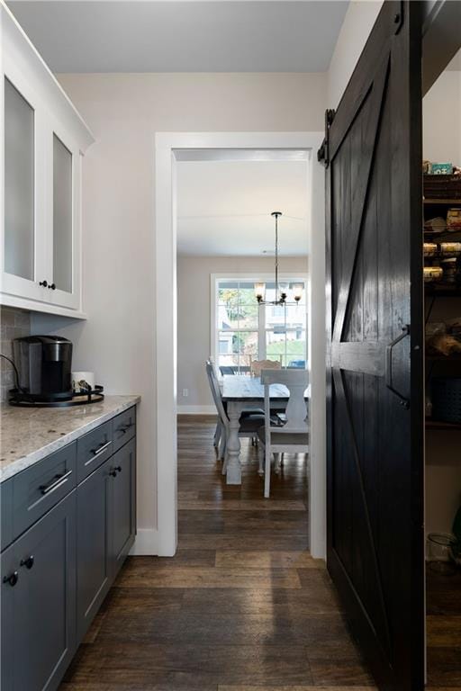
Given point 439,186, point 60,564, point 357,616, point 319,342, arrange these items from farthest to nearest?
point 319,342 → point 439,186 → point 357,616 → point 60,564

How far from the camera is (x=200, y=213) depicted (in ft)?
15.9

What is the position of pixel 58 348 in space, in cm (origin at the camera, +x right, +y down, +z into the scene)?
(-84, 2, 196)

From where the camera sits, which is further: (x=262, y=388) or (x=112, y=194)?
(x=262, y=388)

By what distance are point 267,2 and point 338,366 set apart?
1.70 metres

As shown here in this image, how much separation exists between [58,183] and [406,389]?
187 cm

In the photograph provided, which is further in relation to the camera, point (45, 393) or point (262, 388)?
point (262, 388)

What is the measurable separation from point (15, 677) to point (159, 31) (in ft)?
8.45

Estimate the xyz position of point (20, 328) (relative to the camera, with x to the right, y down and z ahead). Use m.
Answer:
(-1.13, -0.09, 2.15)

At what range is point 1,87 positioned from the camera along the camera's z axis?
146cm

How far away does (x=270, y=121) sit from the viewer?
230 cm

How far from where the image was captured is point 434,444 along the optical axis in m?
2.17

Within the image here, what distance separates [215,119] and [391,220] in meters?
1.55

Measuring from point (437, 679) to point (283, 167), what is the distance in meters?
3.57

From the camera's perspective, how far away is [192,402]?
7.02 meters

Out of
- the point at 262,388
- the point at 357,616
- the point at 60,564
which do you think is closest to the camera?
the point at 60,564

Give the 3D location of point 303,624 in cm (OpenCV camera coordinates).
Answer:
(31, 119, 171)

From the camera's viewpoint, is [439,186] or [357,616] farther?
[439,186]

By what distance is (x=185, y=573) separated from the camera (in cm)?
210

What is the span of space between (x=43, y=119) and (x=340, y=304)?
1.57 meters

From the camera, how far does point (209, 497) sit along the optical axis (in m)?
3.15

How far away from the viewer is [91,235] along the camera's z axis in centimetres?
231

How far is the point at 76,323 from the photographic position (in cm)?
232
